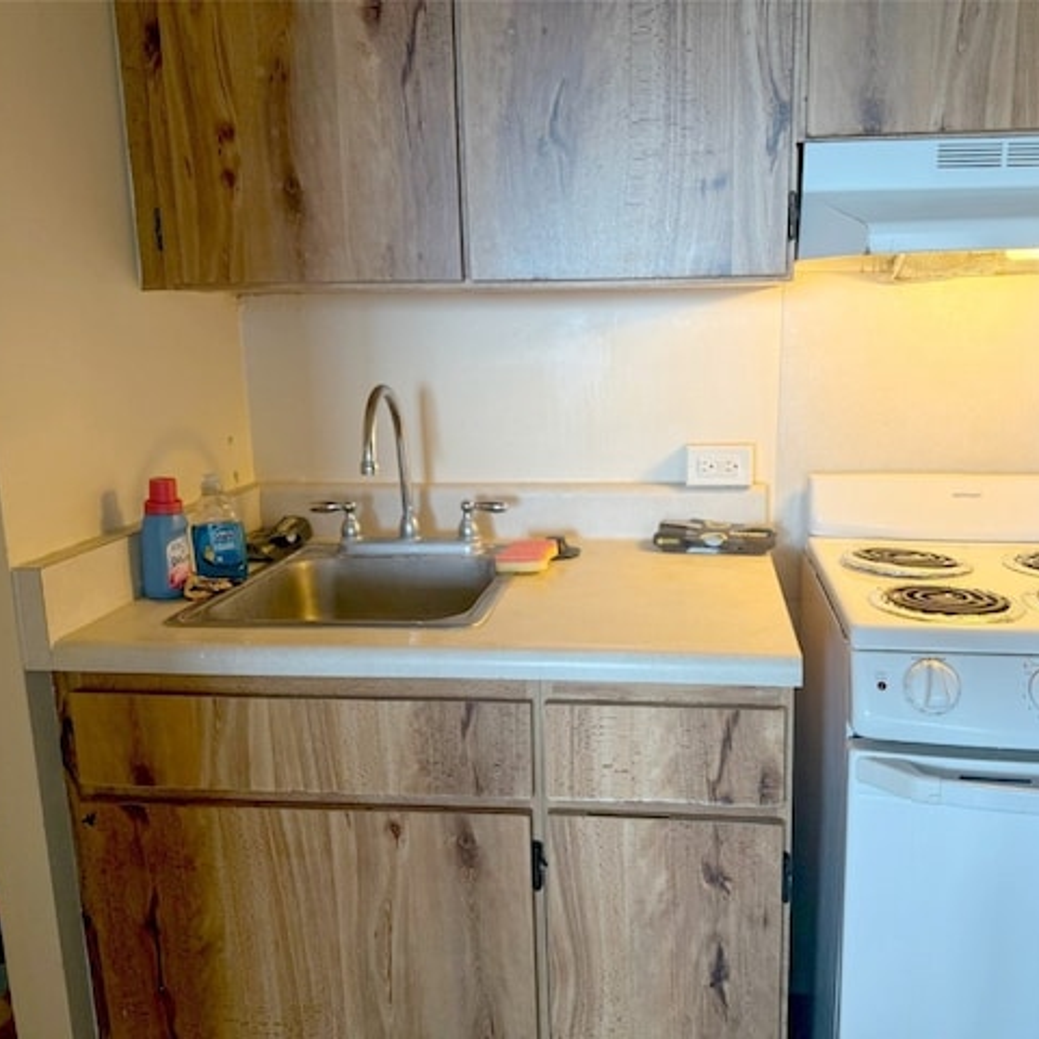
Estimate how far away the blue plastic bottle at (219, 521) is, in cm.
149.9
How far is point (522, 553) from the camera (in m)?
1.564
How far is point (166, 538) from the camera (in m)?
1.404
